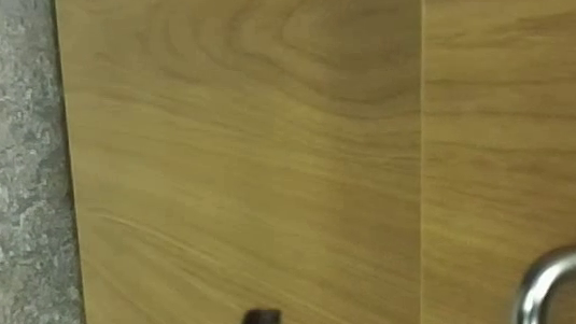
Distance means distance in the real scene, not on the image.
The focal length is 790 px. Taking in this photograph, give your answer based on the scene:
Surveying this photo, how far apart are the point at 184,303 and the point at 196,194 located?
86 mm

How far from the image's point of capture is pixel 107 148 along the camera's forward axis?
2.131ft

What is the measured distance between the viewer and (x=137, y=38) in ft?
1.799

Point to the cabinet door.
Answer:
(250, 115)

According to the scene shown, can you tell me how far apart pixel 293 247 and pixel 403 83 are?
0.119 metres

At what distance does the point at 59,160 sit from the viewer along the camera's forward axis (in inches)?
34.92

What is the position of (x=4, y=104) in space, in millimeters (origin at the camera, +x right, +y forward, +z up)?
(-295, 856, 58)

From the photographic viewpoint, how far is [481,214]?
221 millimetres

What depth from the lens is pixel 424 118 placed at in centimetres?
24.2

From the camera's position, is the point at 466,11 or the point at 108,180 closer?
the point at 466,11

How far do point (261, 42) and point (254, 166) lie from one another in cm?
6.2

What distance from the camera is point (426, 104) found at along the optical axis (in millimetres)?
240

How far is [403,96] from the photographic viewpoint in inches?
10.95

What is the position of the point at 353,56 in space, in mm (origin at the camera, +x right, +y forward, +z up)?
(25, 307, 40)

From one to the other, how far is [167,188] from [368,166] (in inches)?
9.77

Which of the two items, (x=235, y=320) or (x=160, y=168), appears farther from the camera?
(x=160, y=168)

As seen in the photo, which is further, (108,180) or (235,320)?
(108,180)

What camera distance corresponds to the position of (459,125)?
227 millimetres
